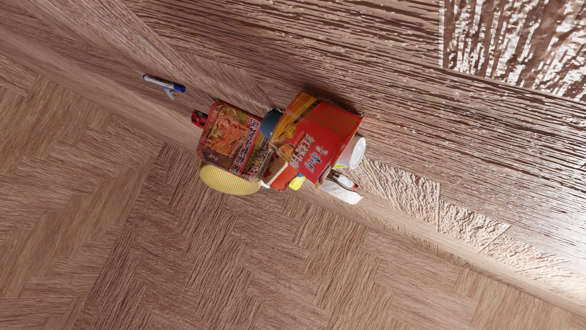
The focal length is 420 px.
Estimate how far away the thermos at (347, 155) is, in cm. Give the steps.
Opposite edges: (260, 123), (363, 156)
Real span across the line of sight ≈ 21.5 cm
Span in the image = sqrt((363 - 260)^2 + (156 - 123)^2) = 108 px
Distance from the camera = focal length * real span / span in the image = 420 * 21.5 / 108 = 83.6 cm
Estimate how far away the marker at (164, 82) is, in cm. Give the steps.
Opposite edges: (142, 76), (185, 90)
Real span across the line of sight ≈ 11.7 cm
Span in the image = sqrt((185 - 142)^2 + (90 - 76)^2) = 45 px
Distance from the camera = focal length * real span / span in the image = 420 * 11.7 / 45 = 109.2 cm
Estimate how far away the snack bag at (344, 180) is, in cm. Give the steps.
Opposite edges: (330, 172), (357, 187)
Real span across the line of sight ≈ 9.8 cm
Span in the image = sqrt((357 - 330)^2 + (187 - 172)^2) = 31 px
Distance from the camera = focal length * real span / span in the image = 420 * 9.8 / 31 = 132.8 cm
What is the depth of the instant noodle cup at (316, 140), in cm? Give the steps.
Opposite edges: (336, 106), (295, 171)
Real span across the line of sight ≈ 12.5 cm
Span in the image = sqrt((336 - 295)^2 + (171 - 106)^2) = 77 px
Distance from the camera = focal length * real span / span in the image = 420 * 12.5 / 77 = 68.2 cm
